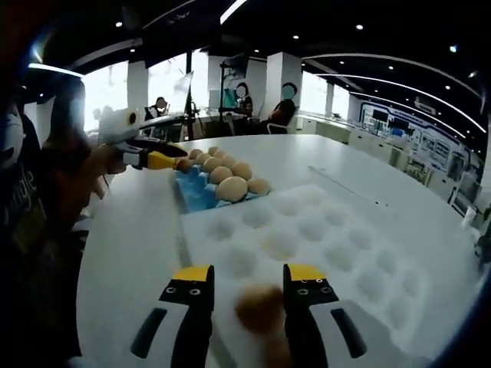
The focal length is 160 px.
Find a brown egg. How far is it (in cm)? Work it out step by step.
Pixel: (232, 189)
Opposite edges: (216, 189), (247, 189)
Apparent span = 247 - 216 = 31 px
Physical span ≈ 4.8 cm
Depth = focal length * physical span / apparent span = 160 * 4.8 / 31 = 24.8 cm
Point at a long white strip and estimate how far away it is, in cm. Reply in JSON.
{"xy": [370, 96], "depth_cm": 492.1}
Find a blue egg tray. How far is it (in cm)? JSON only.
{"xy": [196, 191], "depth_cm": 27.0}
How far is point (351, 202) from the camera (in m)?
0.307
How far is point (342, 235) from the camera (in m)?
0.180
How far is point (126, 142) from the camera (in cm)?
24.1
